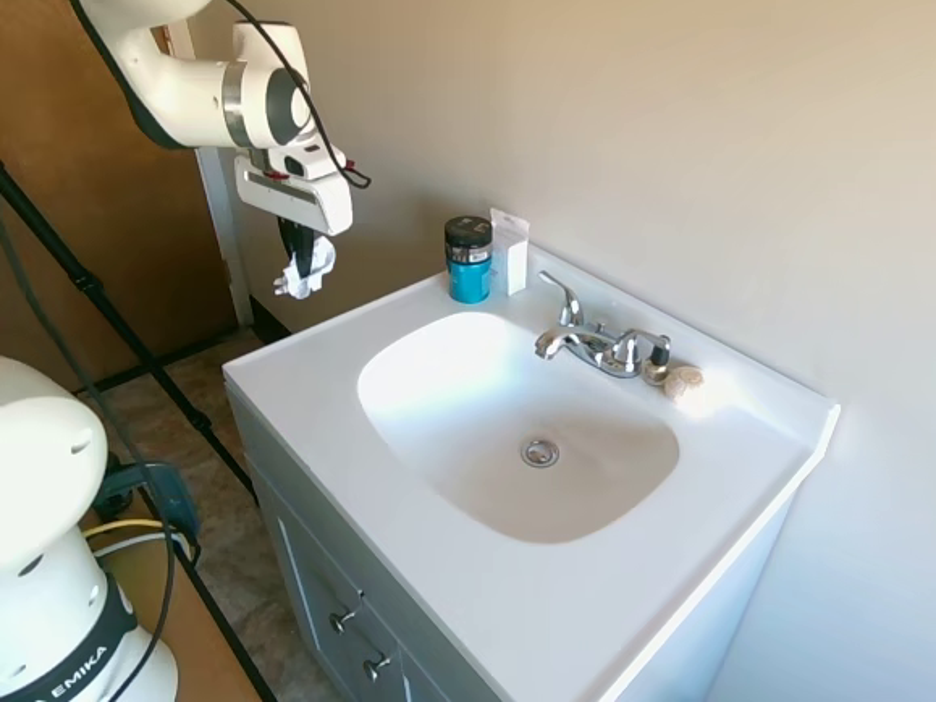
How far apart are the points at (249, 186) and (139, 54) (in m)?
0.29
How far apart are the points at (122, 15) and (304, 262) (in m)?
0.43
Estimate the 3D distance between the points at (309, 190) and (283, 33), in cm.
18.3
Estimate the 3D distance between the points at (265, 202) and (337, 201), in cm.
13.5
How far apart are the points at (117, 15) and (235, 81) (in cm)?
15.6
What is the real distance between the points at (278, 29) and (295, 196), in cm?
20.6
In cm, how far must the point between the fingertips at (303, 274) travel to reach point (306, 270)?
1.4
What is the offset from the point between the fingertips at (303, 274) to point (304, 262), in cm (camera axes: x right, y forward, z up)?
1.0, -2.2, 1.5
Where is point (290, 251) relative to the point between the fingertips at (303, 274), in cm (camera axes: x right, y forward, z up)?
-1.0, -2.6, 3.1
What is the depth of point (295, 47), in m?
0.77
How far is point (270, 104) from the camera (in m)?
0.69
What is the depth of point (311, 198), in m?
0.83
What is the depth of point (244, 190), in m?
0.91
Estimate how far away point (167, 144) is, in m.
0.72
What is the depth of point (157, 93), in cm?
67.1
